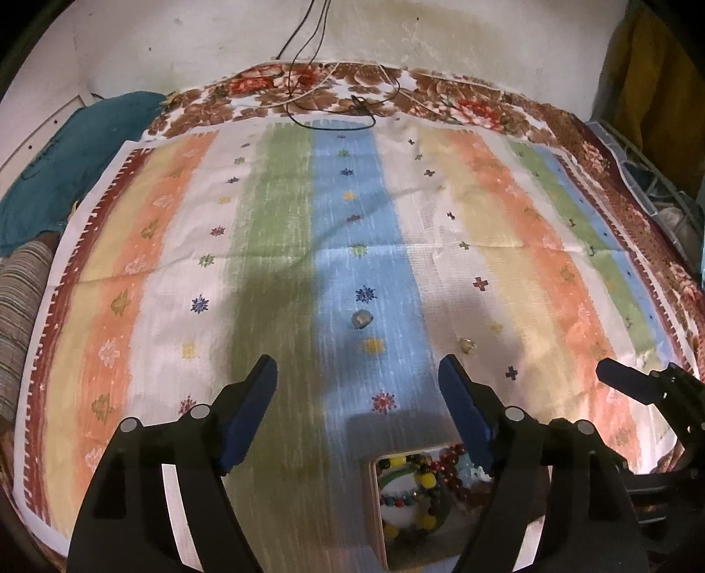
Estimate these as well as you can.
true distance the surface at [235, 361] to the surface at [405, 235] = 0.249 m
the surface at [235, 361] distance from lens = 0.237 m
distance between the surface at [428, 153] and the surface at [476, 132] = 0.247 m
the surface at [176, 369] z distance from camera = 0.221 m
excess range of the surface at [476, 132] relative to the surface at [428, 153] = 0.102 m
